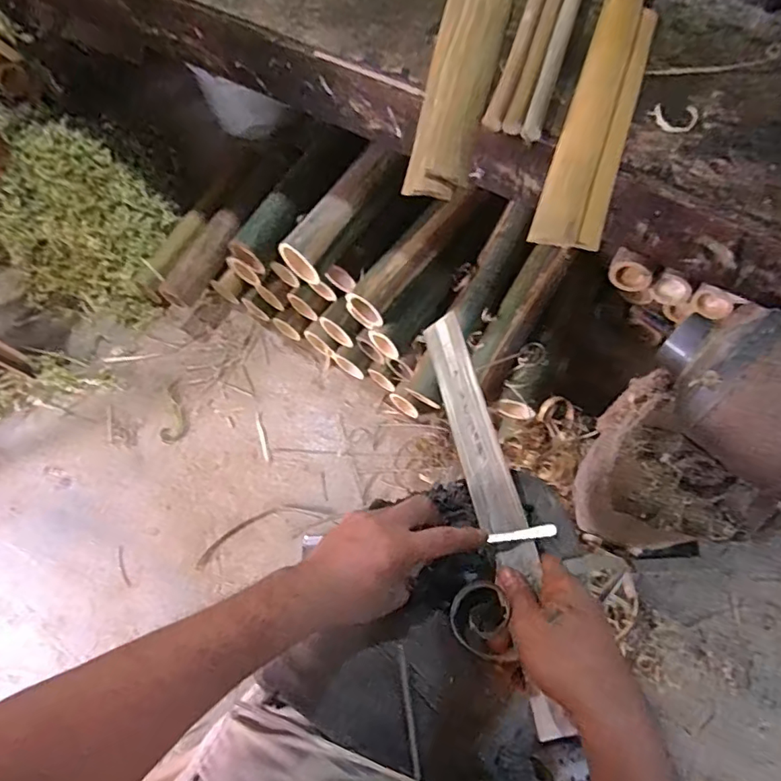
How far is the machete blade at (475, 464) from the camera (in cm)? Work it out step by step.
Edges: (439, 321), (530, 584)
Physical span ≈ 25.3 cm
Apparent span = √((530 − 439)² + (584 − 321)²) = 278 px
Focal length ≈ 530 px
Depth = focal length × physical span ÷ apparent span = 530 × 25.3 ÷ 278 = 48.2 cm
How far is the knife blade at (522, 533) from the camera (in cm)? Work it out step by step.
Edges: (487, 542), (557, 529)
Physical span ≈ 5.7 cm
Apparent span = √((557 − 487)² + (542 − 529)²) = 71 px
Depth = focal length × physical span ÷ apparent span = 530 × 5.7 ÷ 71 = 42.5 cm
